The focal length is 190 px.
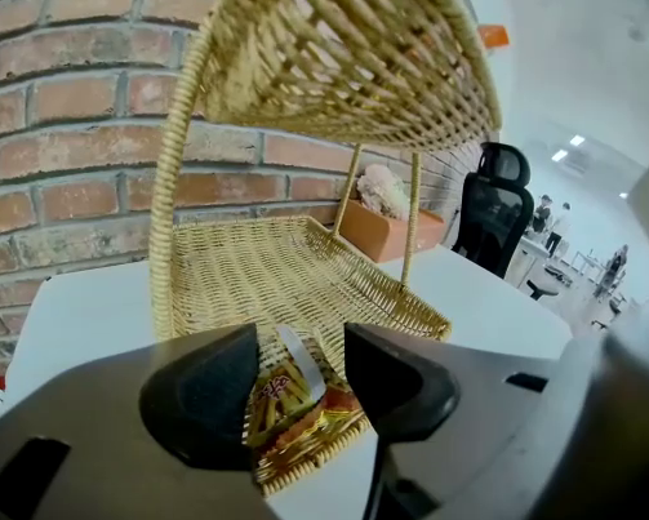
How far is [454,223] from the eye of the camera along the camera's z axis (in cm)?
156.1

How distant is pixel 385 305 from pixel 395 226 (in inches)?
6.85

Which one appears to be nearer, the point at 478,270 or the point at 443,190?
the point at 478,270

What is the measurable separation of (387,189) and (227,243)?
0.314m

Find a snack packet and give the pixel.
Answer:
(287, 407)

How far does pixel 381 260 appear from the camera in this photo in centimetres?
35.9

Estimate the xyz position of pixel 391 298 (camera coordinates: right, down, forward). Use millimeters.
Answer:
(76, 44, 219)

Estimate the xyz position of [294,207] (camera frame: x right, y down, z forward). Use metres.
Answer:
(-0.054, -0.098, 0.347)

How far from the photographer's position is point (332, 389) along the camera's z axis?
0.106 m

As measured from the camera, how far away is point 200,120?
17.0cm

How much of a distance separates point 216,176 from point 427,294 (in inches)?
14.58

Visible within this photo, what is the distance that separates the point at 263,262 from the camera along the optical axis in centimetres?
24.7

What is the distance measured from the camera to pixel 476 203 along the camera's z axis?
81.6 centimetres

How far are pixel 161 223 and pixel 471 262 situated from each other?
61.3 cm

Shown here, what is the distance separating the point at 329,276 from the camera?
258 millimetres

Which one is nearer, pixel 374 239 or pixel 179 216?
pixel 179 216

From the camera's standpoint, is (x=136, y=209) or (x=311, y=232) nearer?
(x=136, y=209)

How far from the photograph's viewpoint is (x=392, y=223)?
355 millimetres
